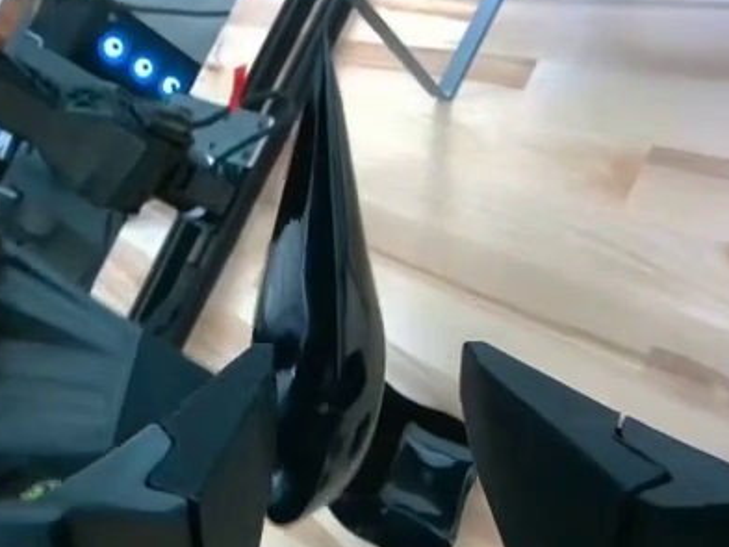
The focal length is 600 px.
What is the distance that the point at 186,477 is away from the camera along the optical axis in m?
0.060

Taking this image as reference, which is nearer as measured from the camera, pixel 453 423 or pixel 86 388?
pixel 86 388

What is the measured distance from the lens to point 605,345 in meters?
0.342

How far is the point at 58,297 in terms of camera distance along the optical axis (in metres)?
0.126

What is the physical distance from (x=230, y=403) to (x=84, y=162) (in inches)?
16.05

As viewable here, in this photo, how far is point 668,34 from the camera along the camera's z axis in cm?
37.6

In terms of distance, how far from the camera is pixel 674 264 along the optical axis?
1.102 ft

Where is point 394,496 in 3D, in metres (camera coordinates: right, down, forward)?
(0.017, 0.136, 0.369)

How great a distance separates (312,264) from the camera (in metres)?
0.116

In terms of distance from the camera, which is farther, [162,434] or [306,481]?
[306,481]

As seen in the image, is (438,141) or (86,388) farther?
(438,141)

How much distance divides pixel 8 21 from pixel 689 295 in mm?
1380

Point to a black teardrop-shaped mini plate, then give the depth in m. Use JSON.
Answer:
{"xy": [319, 314], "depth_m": 0.116}

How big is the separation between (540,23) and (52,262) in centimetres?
231.3

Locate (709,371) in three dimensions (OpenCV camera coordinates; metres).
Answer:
(0.172, 0.049, 0.312)

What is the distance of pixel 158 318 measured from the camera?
1.726 feet

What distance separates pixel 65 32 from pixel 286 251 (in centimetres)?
206.7

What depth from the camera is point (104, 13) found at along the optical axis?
1.815 m
